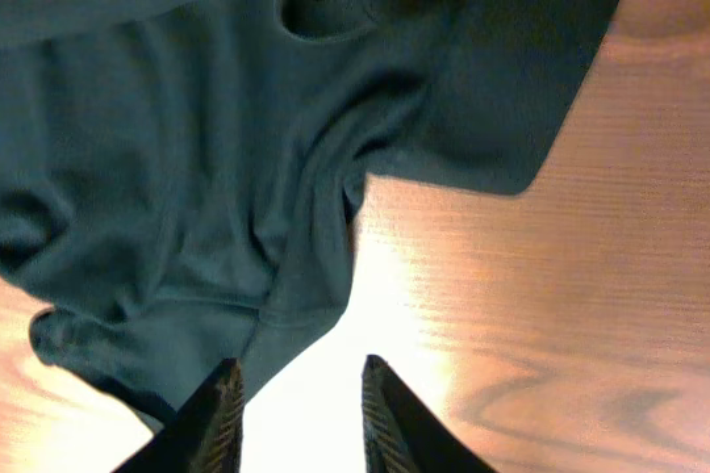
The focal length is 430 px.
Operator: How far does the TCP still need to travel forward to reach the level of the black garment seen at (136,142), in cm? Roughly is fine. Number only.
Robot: 18
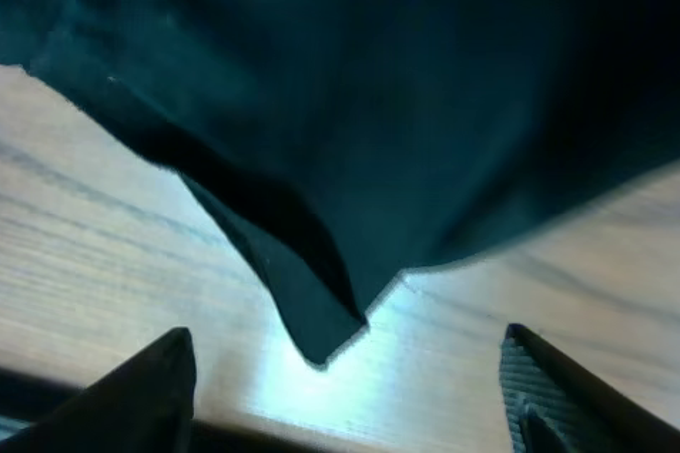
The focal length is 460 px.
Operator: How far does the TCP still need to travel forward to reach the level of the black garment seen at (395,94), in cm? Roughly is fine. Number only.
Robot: 4
